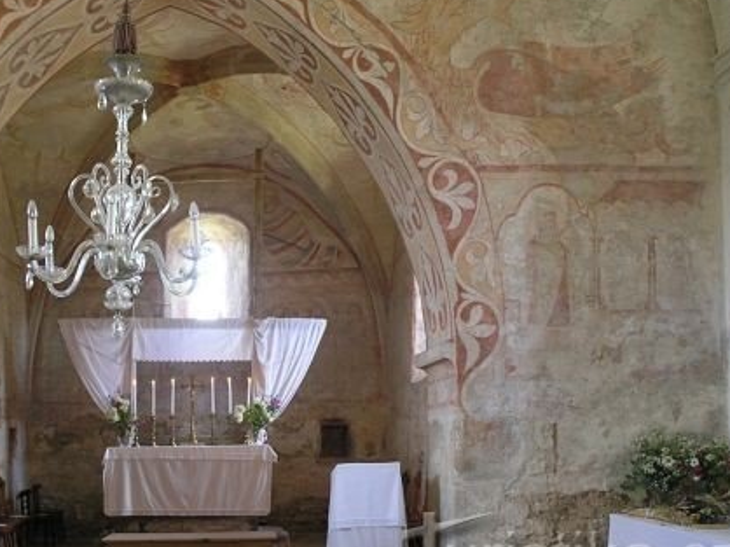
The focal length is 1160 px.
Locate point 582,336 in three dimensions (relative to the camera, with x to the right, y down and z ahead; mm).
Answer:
(1572, 456, 8508)

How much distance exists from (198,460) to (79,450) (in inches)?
164

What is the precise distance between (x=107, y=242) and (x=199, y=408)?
354 inches

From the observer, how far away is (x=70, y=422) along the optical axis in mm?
15348

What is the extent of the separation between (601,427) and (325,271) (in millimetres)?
7765

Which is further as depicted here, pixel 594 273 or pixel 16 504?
pixel 16 504

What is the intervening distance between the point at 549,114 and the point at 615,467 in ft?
8.55

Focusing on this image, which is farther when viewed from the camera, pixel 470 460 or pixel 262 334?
pixel 262 334

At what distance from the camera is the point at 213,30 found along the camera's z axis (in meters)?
11.7

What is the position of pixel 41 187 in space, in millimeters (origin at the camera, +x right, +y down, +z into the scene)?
(-3867, -1023, 13694)

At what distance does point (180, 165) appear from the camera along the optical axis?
15.9 m

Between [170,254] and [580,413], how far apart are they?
855cm

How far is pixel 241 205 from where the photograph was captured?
16.0 metres

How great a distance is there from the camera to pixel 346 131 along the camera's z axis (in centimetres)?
955

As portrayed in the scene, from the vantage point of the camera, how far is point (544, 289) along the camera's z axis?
8.53 metres

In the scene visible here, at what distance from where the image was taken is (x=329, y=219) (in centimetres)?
1567

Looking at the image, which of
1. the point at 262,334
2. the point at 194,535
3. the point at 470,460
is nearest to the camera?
the point at 470,460

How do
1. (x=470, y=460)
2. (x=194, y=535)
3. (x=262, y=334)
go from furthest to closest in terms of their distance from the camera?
1. (x=262, y=334)
2. (x=194, y=535)
3. (x=470, y=460)

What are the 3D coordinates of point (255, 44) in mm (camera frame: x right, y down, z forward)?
(-900, -1886, 9552)

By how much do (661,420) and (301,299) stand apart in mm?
7883

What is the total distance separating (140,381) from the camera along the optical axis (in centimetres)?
1546

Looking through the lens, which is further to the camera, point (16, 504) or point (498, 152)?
point (16, 504)

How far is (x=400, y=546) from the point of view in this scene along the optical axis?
28.7 ft
